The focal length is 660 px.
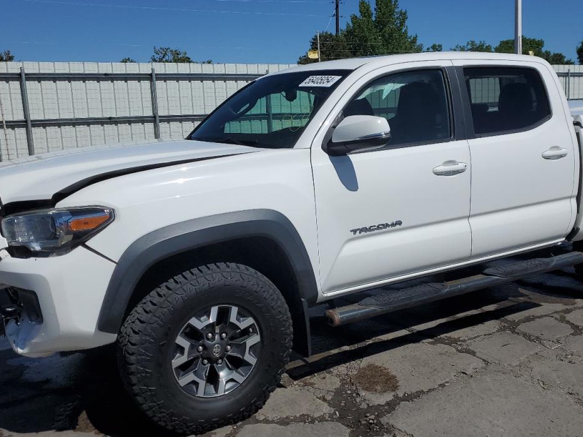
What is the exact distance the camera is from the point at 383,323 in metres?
5.13

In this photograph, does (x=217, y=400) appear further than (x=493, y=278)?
No

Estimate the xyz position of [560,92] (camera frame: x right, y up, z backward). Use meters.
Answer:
(1.99, 0.93, -4.84)

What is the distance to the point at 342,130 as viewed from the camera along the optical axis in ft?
11.8

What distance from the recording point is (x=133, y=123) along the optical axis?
15.3m

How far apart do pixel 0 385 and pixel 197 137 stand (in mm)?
2022

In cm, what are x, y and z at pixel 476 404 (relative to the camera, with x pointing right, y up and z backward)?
(102, -103, -361)

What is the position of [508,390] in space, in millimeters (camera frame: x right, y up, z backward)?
(1255, -997, -3766)

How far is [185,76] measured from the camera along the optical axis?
617 inches

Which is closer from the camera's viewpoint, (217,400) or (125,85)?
(217,400)

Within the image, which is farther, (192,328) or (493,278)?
(493,278)

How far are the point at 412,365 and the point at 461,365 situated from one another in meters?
0.31

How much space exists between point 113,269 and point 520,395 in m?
2.33

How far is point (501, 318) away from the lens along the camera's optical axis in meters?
5.04

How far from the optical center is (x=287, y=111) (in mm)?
4092

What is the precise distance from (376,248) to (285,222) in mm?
654

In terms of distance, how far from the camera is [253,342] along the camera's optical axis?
3452mm

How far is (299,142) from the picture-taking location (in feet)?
12.2

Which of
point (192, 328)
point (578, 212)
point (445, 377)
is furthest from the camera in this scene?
point (578, 212)

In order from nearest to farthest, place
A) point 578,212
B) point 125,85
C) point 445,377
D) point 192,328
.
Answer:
point 192,328
point 445,377
point 578,212
point 125,85

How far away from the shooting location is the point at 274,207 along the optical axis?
11.4 feet

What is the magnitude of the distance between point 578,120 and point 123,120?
11982 mm

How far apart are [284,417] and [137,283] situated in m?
1.13
